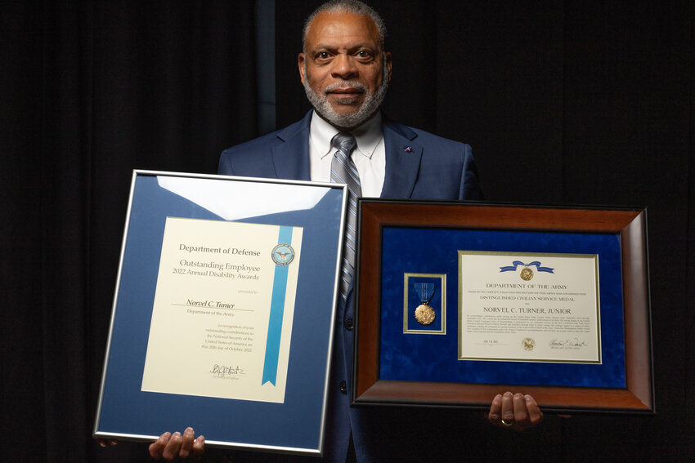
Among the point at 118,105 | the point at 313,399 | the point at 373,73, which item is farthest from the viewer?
the point at 118,105

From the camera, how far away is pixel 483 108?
1999 millimetres

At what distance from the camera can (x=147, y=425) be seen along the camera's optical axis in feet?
3.76

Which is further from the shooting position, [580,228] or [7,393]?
[7,393]

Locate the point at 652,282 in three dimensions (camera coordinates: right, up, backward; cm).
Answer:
(112, -19, -201)

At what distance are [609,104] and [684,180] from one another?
40 centimetres

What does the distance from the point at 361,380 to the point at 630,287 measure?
0.61 metres

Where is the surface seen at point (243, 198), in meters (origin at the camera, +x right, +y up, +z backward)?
(-0.23, 0.07, -1.22)

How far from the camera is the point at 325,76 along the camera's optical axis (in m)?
1.52

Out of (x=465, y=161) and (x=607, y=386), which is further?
(x=465, y=161)

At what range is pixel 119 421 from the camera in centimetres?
115

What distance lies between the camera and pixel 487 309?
3.85ft

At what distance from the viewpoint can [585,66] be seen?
6.64ft

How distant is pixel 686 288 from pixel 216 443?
180 cm

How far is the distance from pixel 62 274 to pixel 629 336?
172 centimetres

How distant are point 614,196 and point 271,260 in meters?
1.43

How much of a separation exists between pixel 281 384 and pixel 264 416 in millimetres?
75

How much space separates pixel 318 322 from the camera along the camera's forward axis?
46.4 inches

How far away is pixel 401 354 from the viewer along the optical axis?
3.82ft

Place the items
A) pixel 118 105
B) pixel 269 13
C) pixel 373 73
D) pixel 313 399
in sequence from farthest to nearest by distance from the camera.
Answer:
pixel 269 13, pixel 118 105, pixel 373 73, pixel 313 399

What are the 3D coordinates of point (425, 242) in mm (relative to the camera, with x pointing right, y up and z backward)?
(171, -25, -1188)

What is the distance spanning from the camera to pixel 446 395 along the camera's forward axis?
1.14 metres

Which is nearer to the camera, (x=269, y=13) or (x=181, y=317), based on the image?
(x=181, y=317)
